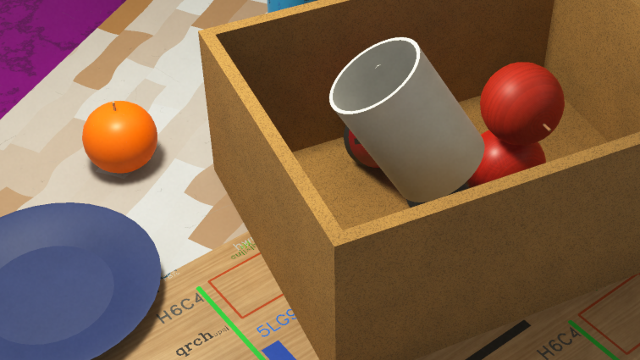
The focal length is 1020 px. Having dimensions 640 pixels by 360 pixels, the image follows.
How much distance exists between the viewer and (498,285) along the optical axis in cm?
85.1

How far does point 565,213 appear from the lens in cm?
82.6

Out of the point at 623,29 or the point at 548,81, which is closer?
the point at 548,81

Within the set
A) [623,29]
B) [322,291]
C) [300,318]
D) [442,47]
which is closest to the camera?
[322,291]

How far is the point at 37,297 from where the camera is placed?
0.922 m

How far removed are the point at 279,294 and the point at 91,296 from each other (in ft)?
0.551

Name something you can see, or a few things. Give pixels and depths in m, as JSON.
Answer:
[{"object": "mug", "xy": [407, 120], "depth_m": 0.793}, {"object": "plate", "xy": [53, 287], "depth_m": 0.931}]

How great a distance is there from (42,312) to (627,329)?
512 mm

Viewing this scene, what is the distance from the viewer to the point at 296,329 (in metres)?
0.894

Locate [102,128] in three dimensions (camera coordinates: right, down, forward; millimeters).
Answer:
(-213, -51, 1007)

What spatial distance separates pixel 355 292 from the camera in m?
0.776

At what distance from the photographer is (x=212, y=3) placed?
1.283 metres

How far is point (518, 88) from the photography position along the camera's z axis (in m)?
0.896

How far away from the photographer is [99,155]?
1012mm

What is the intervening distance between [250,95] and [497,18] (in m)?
0.331

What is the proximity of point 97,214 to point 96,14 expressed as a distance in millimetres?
1768

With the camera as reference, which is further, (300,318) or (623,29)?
(623,29)

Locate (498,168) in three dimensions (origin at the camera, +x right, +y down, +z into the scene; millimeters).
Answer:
(165, -11, 946)
